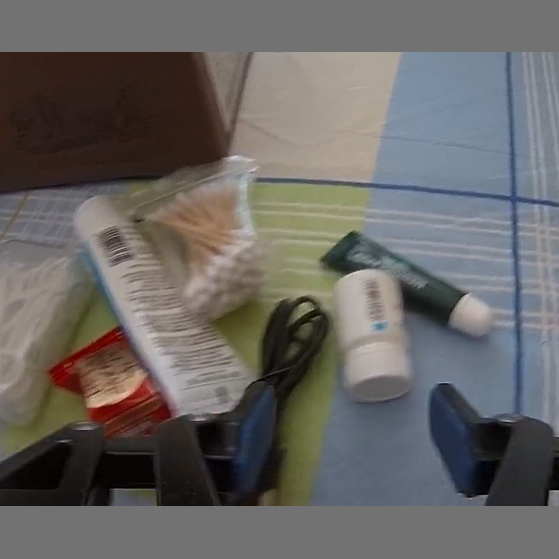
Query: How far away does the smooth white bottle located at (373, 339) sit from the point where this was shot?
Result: 18.9 cm
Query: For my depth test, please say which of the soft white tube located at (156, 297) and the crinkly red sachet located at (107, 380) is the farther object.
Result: the soft white tube
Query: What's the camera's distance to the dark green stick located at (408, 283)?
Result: 21.5 cm
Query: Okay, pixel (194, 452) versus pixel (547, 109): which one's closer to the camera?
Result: pixel (194, 452)
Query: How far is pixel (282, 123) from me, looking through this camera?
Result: 30.2 cm
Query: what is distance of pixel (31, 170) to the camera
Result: 29.3 cm
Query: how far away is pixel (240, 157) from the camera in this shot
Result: 27.5 cm
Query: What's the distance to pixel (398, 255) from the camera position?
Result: 22.7 cm
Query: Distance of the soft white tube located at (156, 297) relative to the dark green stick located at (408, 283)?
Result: 10.6 cm
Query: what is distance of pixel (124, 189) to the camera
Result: 29.5 cm
